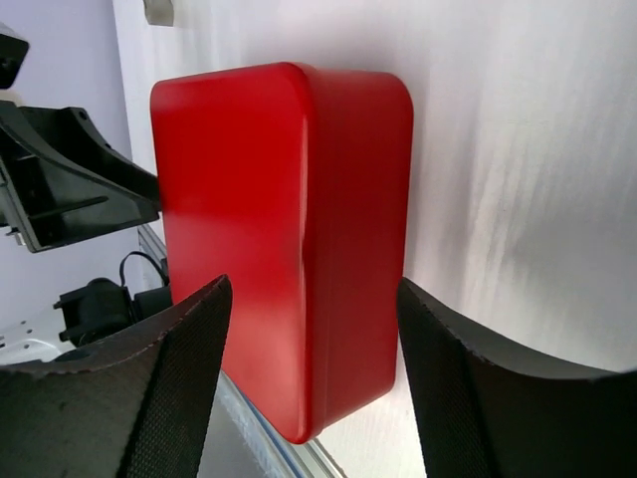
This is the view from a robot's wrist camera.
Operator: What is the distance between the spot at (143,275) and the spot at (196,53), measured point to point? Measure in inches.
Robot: 23.5 in
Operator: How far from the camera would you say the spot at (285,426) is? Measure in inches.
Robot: 7.8 in
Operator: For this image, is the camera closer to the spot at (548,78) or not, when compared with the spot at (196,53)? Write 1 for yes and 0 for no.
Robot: 1
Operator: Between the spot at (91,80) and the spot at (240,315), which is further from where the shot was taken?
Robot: the spot at (91,80)
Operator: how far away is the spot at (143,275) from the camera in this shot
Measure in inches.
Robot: 33.2 in
